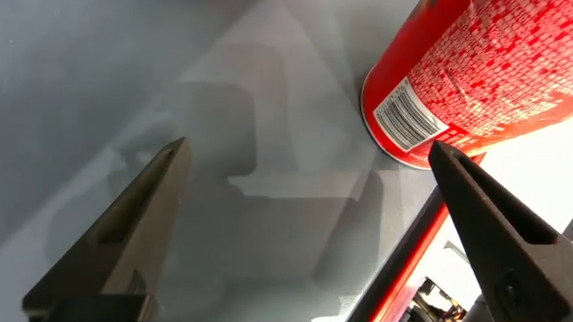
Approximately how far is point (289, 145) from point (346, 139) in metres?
0.027

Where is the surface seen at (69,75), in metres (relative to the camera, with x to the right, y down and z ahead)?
(-0.100, -0.040, 0.144)

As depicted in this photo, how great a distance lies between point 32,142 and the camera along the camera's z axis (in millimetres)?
135

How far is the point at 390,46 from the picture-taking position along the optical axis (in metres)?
0.123

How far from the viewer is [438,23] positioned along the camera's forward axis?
92mm

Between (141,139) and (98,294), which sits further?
(141,139)

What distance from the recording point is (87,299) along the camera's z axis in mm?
65

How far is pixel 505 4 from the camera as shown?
0.240 ft

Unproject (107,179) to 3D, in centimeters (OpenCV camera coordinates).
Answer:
(-7.7, 0.8, 13.4)

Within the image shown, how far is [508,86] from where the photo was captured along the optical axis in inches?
3.31

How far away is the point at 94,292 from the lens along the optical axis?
66 mm

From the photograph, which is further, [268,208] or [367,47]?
[367,47]

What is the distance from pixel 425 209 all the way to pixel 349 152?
0.141 feet

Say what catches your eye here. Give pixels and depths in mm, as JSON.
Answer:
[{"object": "can", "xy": [478, 74], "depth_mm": 87}]

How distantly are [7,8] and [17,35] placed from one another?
0.049 ft

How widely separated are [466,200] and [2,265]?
0.174 meters

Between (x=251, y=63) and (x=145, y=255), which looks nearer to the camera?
(x=145, y=255)

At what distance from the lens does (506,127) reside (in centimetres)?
9.8
